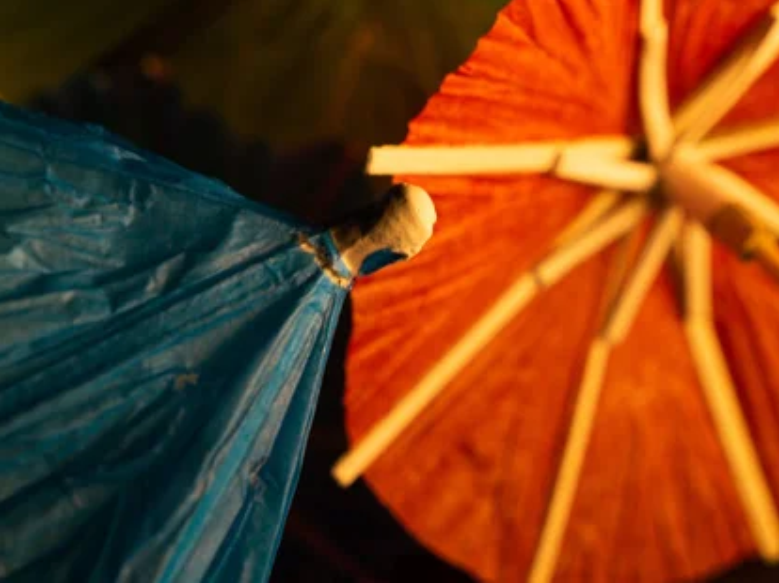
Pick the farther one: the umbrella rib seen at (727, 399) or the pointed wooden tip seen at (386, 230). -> the umbrella rib
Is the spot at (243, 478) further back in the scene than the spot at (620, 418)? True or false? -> false
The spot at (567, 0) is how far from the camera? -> around 10.1 cm
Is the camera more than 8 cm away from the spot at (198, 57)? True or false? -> true
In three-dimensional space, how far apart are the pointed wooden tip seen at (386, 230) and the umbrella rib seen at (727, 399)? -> around 5.5 cm
